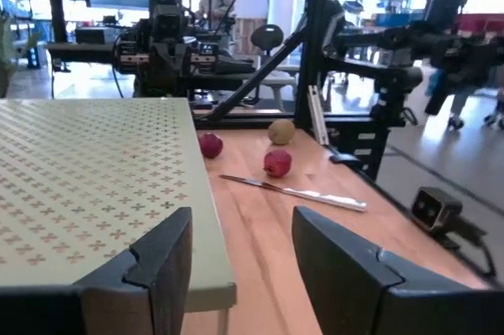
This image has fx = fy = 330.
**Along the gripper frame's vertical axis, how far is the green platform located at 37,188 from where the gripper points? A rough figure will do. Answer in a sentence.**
Shift 0.03 meters down.

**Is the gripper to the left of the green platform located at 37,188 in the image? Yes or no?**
no

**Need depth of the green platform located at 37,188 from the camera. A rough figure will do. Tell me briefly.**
Depth: 0.20 meters.

